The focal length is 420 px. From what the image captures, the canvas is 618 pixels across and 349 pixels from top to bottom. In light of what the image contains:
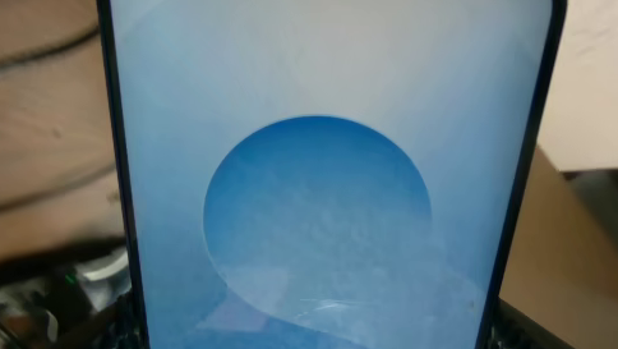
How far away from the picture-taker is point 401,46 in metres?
0.066

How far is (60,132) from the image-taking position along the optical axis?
10.75 inches

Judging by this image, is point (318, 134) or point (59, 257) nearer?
point (318, 134)

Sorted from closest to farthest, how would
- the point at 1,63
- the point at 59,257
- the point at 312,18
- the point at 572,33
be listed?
1. the point at 312,18
2. the point at 1,63
3. the point at 59,257
4. the point at 572,33

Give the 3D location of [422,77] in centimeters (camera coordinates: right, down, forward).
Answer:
(1.9, -1.6, 6.8)

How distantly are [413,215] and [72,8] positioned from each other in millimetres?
185

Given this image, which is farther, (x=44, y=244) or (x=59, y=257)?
(x=59, y=257)

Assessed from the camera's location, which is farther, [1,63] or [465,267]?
[1,63]

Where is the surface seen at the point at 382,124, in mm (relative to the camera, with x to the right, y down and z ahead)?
(12, -8, 70)

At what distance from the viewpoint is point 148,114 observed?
0.072m

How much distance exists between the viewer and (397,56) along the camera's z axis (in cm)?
6.7

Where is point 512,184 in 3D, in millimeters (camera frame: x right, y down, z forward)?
(36, 2, 73)

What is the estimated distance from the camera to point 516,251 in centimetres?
90.8

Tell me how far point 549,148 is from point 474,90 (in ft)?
3.270

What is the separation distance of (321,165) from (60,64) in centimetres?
19.9

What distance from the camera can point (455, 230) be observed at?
7.7 cm

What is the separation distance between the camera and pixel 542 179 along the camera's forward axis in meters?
0.914

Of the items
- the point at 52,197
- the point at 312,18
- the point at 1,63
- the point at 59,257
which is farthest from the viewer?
the point at 59,257

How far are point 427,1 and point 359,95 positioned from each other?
0.018 meters

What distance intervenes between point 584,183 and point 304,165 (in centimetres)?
111.8

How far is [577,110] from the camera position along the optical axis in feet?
2.391

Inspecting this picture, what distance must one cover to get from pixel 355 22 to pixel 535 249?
0.989 metres

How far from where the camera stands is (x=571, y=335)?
0.880 m
